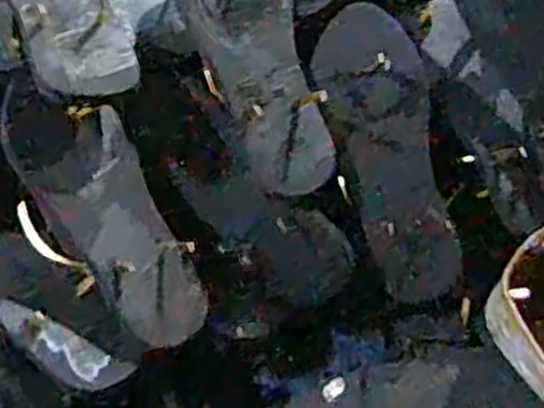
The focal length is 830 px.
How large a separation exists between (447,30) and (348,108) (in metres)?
0.102

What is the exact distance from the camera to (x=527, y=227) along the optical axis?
662mm

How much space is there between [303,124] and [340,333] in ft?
0.558

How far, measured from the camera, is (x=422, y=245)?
674 mm

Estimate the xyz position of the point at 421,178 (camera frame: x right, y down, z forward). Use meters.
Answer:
(0.123, -0.021, 0.672)

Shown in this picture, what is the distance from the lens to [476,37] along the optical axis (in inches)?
25.72

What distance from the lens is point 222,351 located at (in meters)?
0.671

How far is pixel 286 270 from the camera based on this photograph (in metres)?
0.674

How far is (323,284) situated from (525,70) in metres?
0.236

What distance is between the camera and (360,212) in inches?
26.56

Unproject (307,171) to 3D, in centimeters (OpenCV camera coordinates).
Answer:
(2.9, -2.6, 66.5)

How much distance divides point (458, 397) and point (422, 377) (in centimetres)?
3.2

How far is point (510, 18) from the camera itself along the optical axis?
25.32 inches

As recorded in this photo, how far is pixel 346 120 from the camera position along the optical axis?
0.666m

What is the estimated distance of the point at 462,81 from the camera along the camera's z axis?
2.168ft

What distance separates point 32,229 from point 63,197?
34 mm

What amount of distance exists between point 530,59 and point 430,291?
0.203 metres

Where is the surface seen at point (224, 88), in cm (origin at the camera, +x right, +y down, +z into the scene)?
(-3.6, -9.1, 65.2)
